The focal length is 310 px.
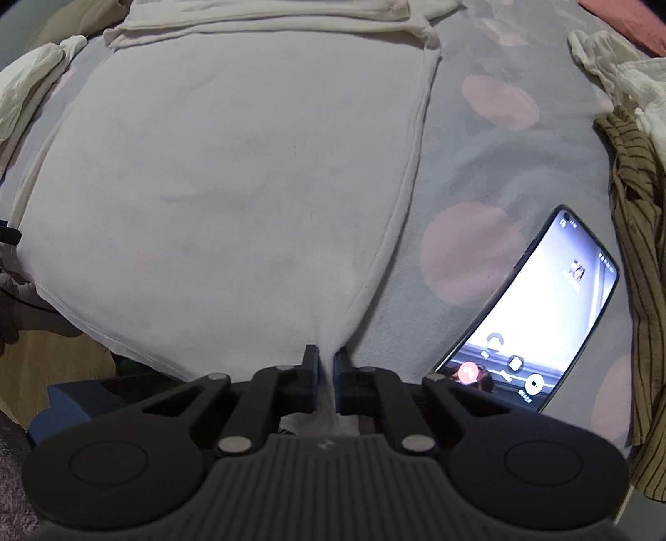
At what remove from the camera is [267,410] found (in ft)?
0.23

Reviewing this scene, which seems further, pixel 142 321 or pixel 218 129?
pixel 218 129

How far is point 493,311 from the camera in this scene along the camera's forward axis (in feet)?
0.52

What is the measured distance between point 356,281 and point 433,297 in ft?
0.15

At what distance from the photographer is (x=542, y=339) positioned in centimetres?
15.0

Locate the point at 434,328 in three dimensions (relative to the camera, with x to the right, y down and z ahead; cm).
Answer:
(6.0, 2.7, 16.7)

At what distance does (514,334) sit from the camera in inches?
6.02

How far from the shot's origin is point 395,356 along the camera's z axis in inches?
6.54

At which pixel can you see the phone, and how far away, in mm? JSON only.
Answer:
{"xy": [537, 308], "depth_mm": 154}

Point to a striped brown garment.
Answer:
(641,250)

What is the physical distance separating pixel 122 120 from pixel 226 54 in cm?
12.1

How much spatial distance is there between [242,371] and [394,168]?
15.4cm

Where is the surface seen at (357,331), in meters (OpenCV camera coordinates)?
(0.016, 0.028, 0.169)

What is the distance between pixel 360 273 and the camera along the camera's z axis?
0.569ft

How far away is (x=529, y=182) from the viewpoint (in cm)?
17.9

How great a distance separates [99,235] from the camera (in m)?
0.20

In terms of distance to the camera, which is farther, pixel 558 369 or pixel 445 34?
pixel 445 34

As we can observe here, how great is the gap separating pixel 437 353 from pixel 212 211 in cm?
16.4

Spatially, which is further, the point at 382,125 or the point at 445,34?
the point at 445,34
